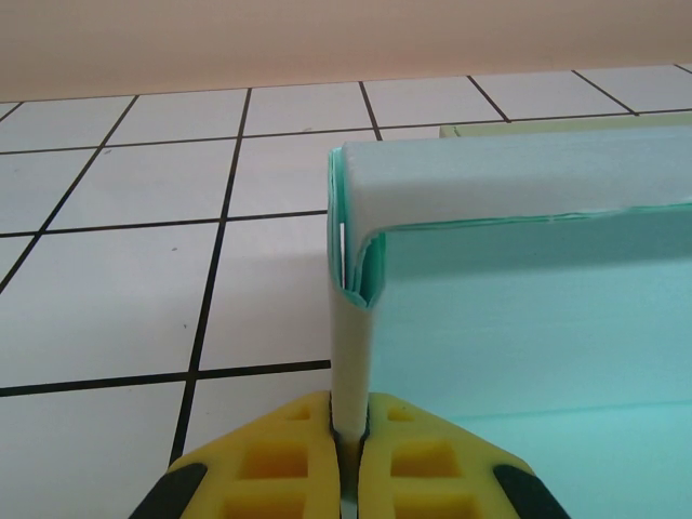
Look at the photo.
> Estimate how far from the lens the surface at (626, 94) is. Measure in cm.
35.0
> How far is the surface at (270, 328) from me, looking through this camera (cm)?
17.8
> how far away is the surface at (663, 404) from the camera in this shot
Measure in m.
0.143
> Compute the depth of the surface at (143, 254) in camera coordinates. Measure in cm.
21.5
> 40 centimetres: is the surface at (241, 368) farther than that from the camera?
No.
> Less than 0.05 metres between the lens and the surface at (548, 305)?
No.
